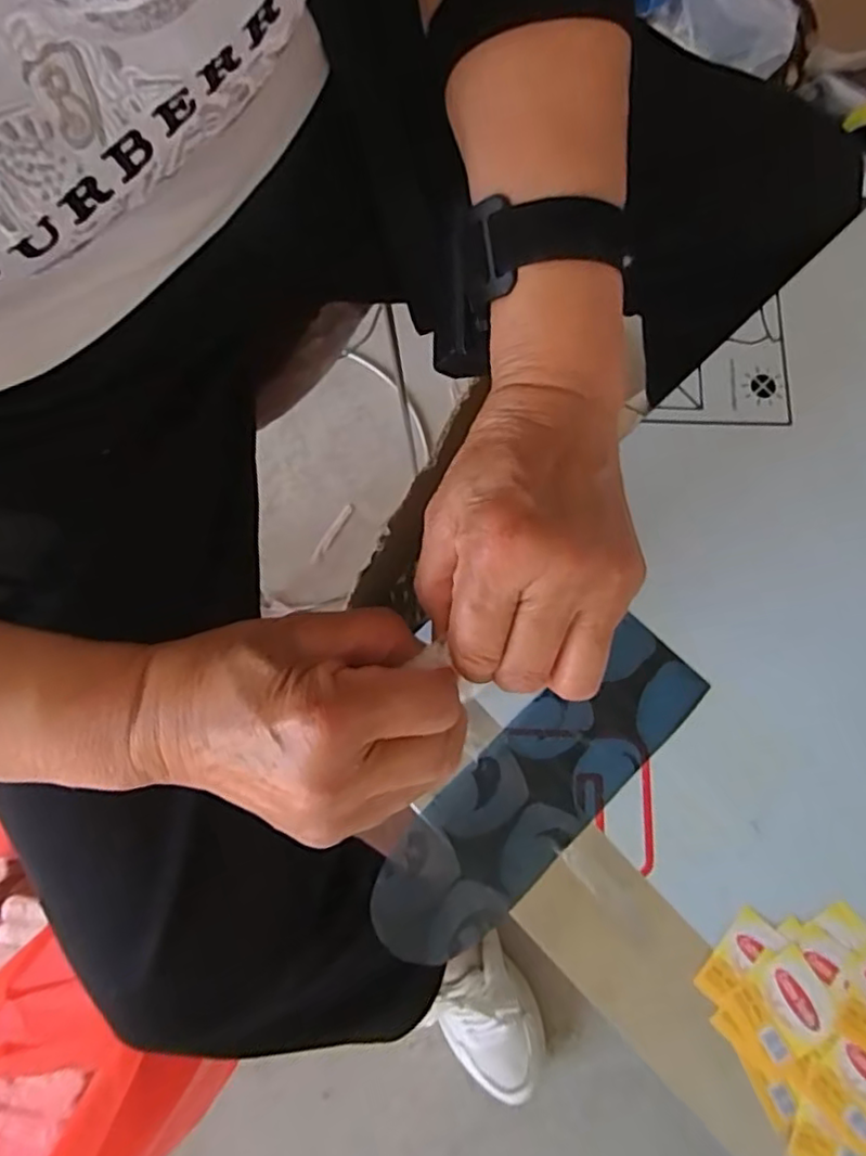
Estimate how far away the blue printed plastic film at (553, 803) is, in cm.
33.3
